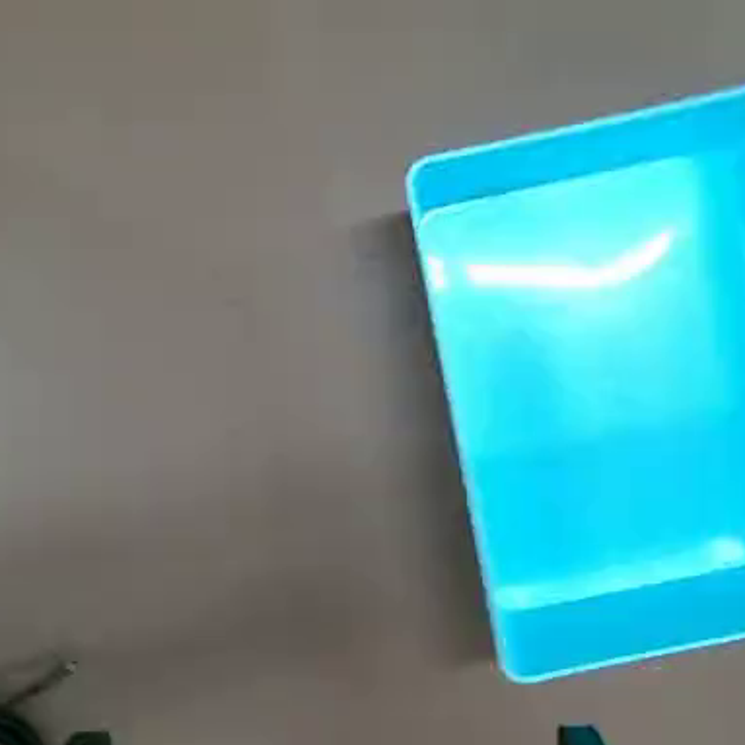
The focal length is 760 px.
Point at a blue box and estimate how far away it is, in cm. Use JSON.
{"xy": [658, 370], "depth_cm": 53.9}
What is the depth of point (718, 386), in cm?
54.0
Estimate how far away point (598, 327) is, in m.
0.535
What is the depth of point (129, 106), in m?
0.518
